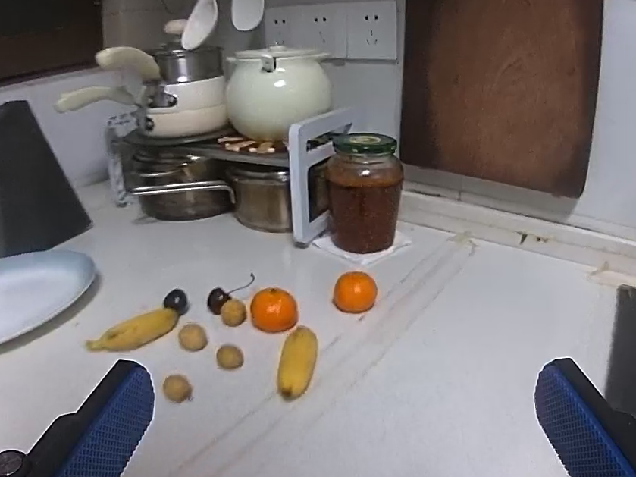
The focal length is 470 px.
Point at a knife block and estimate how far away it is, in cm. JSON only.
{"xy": [30, 177], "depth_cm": 57.8}
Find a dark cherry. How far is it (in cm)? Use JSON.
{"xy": [176, 300], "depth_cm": 47.9}
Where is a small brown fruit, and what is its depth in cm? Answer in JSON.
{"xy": [233, 311], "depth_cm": 46.6}
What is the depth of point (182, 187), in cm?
67.8
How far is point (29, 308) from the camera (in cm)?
47.1
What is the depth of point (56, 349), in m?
0.413
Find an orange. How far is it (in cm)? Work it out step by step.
Pixel: (274, 309)
Opposite edges: (249, 310), (299, 310)
Span in pixels = 299 - 249 = 50 px
Real span ≈ 5.0 cm
Distance from the camera = focal length * real span / span in pixels = 470 * 5.0 / 50 = 47.0 cm
